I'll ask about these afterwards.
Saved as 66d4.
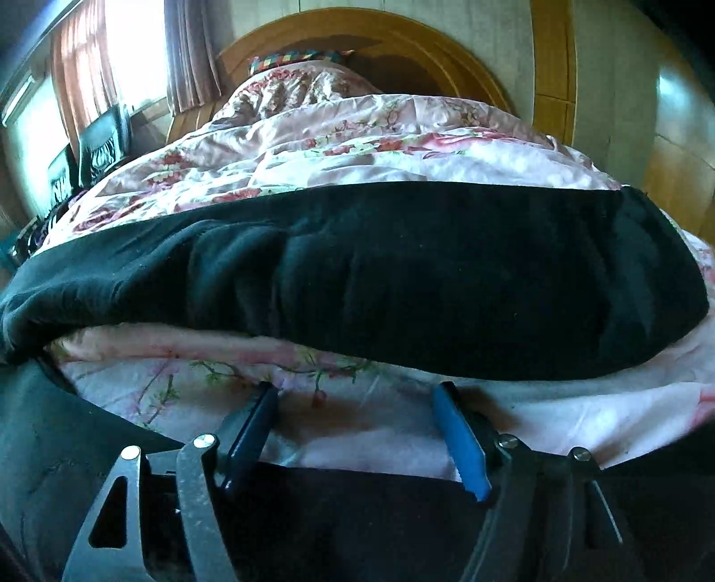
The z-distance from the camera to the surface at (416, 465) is 9.5 cm.
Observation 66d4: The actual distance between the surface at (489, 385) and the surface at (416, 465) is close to 4.8 cm.
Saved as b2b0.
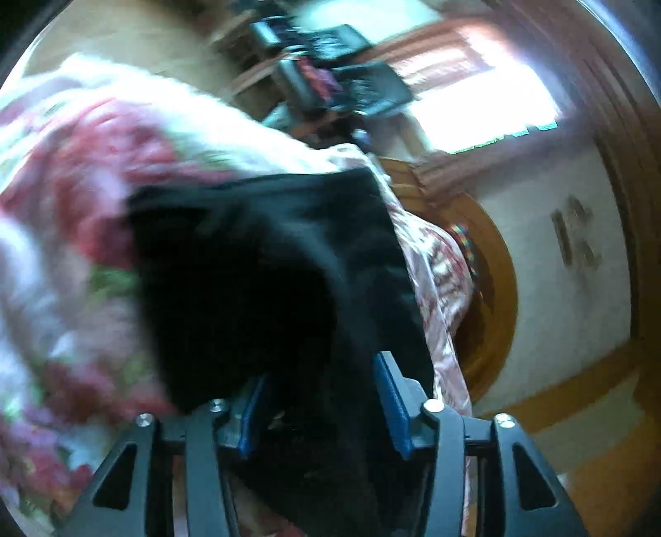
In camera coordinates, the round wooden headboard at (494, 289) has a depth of 160.8 cm.
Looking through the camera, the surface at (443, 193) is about 155.0 cm away.
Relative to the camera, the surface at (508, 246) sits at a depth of 153.9 cm.
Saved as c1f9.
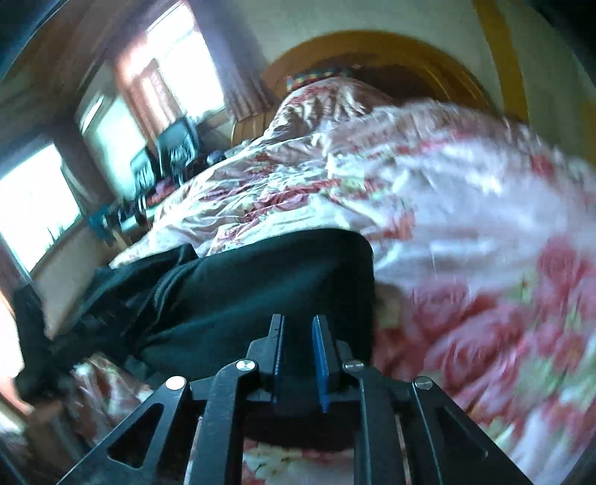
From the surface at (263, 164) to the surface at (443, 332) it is 65.9 cm.
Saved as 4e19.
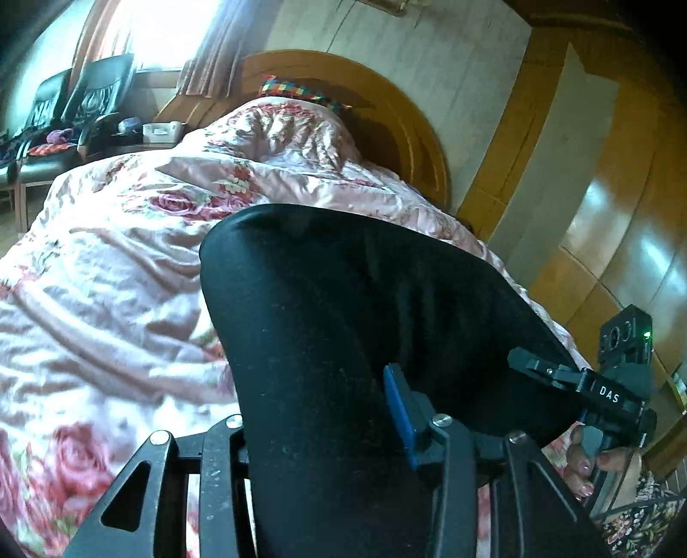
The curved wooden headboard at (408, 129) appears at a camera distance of 149.8 cm.
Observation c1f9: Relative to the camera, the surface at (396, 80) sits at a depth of 113.5 cm.
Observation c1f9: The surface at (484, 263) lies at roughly 16.4 cm from the camera.
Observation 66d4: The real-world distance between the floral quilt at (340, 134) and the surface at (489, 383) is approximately 43.9 cm.
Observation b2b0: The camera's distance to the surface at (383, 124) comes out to 163.8 cm.
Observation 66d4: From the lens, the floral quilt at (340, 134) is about 39.0 cm away.
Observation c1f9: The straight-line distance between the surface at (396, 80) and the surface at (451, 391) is 180.9 cm.
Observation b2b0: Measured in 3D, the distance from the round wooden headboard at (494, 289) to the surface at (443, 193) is 80.8 cm.
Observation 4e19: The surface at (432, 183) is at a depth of 179.6 cm.
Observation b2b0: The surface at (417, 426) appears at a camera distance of 6.9 cm.
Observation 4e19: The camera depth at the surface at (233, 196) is 48.1 cm.
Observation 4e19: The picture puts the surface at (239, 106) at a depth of 120.2 cm.
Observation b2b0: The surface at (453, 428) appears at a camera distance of 6.1 cm.
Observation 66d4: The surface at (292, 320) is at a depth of 11.2 cm.
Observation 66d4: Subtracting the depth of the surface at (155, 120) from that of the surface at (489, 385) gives -99.2 cm.
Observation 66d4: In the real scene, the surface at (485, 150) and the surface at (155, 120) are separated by 200.7 cm, point to point.
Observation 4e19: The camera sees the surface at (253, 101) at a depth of 102.6 cm.
